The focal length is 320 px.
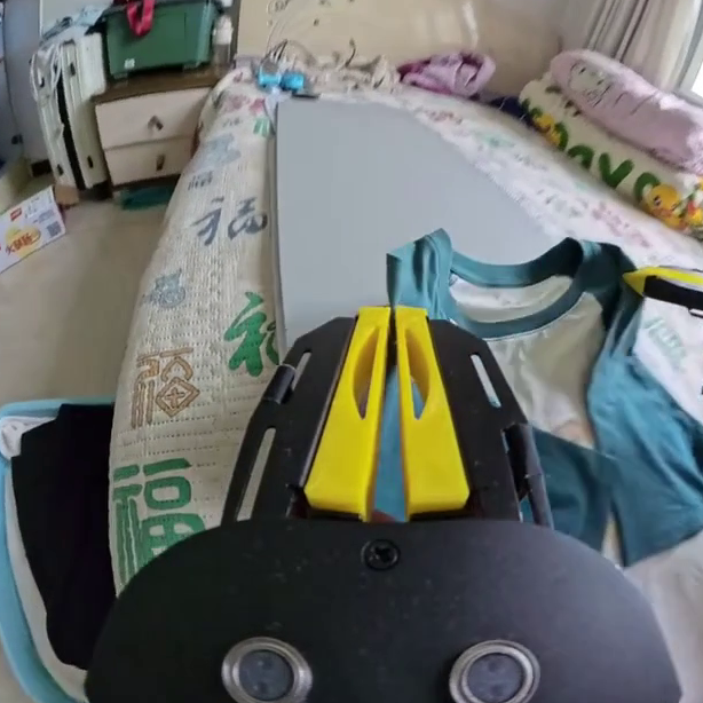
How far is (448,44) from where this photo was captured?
1.16 meters

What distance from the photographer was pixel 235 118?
0.67m

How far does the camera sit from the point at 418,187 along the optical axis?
508mm

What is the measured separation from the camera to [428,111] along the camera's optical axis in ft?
3.05

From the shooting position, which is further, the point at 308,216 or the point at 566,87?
the point at 566,87

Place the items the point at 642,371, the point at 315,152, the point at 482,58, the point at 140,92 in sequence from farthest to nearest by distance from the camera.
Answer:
the point at 482,58 > the point at 140,92 > the point at 315,152 > the point at 642,371

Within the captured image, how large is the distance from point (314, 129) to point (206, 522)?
759 mm

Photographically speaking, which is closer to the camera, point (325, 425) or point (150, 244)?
point (325, 425)

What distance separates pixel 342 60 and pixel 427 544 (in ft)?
5.24

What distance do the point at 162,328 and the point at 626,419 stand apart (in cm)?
52.7

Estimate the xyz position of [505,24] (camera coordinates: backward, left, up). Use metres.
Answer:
(-1.066, -0.847, 1.860)

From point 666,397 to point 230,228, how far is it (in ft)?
2.13

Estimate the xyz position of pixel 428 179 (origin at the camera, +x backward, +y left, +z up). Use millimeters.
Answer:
(-537, -143, 324)

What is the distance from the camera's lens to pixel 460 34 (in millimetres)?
1120

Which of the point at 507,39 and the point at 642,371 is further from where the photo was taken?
the point at 507,39

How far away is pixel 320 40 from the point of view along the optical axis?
3.544 ft

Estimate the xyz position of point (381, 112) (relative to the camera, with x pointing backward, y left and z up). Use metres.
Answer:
(-0.804, -0.077, 0.724)

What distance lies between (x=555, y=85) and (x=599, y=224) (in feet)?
3.42

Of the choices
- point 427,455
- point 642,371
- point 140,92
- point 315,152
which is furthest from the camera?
point 140,92

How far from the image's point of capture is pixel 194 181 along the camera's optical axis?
491 millimetres

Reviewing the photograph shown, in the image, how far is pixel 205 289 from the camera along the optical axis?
1.142 ft

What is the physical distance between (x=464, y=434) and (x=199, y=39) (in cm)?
162.8

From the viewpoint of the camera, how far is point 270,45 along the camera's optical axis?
1.06 m
